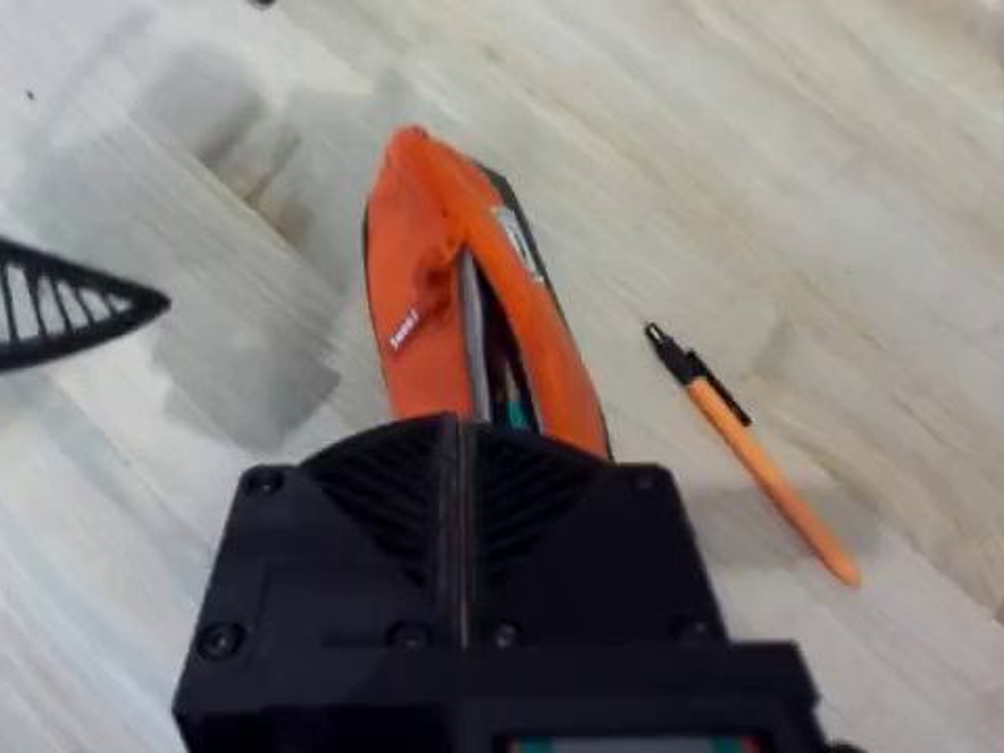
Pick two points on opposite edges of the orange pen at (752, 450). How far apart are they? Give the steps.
Real size ≈ 14.6 cm
Endpoints: (653, 324), (856, 582)
Size in the image = sqrt((856 - 653)^2 + (582 - 324)^2) = 328 px
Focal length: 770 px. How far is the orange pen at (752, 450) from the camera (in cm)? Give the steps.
Depth = focal length * real size / size in the image = 770 * 14.6 / 328 = 34.3 cm
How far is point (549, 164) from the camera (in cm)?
39.0
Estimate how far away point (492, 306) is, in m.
0.280
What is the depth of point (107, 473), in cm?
39.2
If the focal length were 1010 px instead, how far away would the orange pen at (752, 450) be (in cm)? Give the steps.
Depth = focal length * real size / size in the image = 1010 * 14.6 / 328 = 45.0 cm
